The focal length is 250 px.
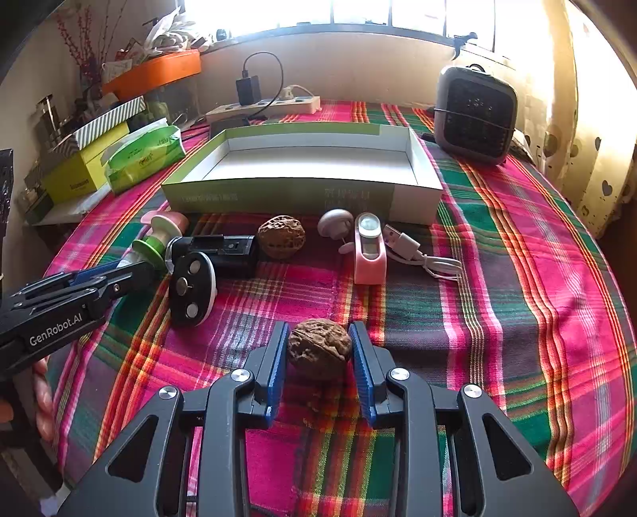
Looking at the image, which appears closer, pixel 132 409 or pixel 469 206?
pixel 132 409

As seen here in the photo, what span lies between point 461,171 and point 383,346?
0.820ft

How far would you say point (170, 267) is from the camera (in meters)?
0.149

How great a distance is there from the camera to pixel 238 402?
68mm

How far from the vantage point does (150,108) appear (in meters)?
0.399

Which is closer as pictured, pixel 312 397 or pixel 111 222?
pixel 312 397

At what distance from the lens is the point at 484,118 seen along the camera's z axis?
218 millimetres

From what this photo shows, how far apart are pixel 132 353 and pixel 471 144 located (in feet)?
1.366

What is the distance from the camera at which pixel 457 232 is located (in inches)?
6.89

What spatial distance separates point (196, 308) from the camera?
0.126 metres

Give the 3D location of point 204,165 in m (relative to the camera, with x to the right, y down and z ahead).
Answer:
(-0.132, -0.119, 0.248)

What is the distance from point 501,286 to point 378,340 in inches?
4.09

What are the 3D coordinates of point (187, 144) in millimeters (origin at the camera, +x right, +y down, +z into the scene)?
(-237, -224, 361)

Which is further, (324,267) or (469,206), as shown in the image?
(469,206)

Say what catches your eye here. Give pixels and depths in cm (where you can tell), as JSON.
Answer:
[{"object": "heater", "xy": [474, 115], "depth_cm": 22.3}, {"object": "walnut", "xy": [319, 350], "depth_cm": 10.0}, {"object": "white cable", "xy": [422, 259]}]

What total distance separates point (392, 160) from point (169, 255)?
0.797 ft

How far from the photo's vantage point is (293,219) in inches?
6.20

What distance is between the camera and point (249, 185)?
176 mm
